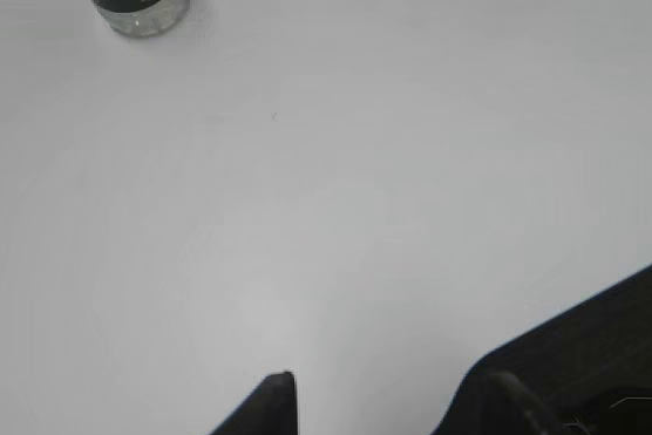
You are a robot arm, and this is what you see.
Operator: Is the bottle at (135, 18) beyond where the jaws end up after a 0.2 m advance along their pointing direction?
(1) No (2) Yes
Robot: (2) Yes
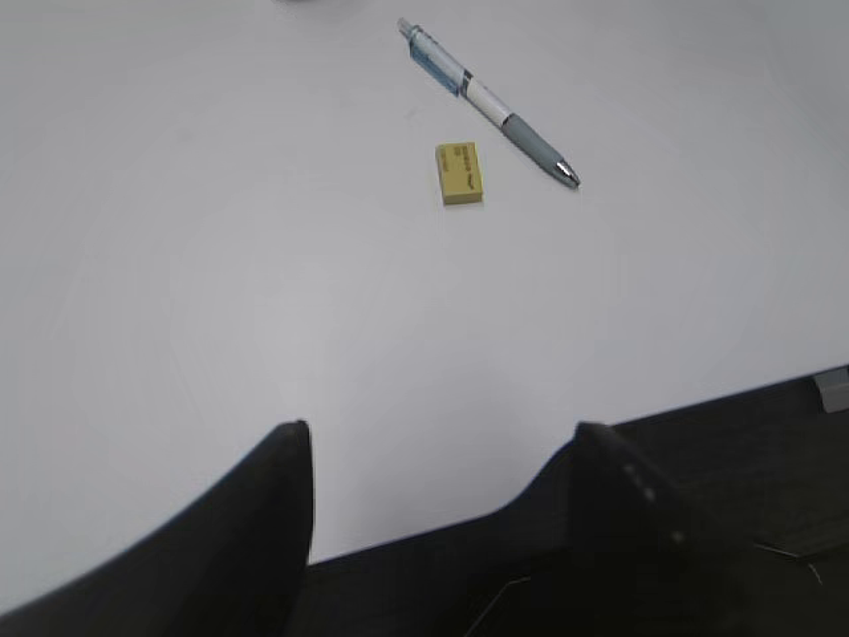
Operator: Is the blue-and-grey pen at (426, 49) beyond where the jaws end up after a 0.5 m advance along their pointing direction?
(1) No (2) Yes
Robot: (1) No
